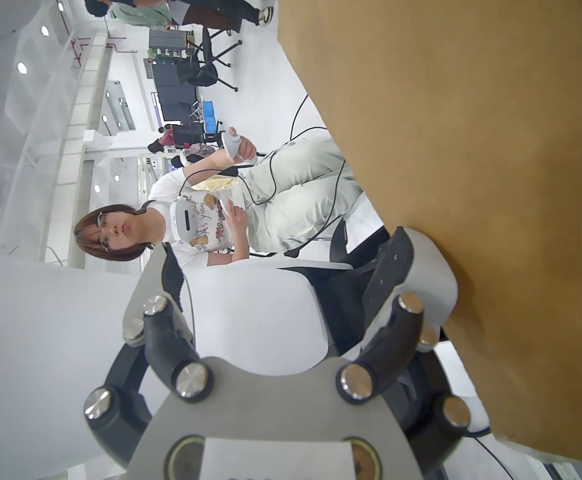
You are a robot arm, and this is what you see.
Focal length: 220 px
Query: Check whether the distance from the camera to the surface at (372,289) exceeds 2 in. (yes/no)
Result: Yes
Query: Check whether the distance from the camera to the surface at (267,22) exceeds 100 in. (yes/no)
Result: No
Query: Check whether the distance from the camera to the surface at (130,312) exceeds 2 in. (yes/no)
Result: Yes
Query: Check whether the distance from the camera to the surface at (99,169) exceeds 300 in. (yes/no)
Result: No
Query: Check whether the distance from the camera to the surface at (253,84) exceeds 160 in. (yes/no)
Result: No
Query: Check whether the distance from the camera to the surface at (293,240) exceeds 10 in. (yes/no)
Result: Yes
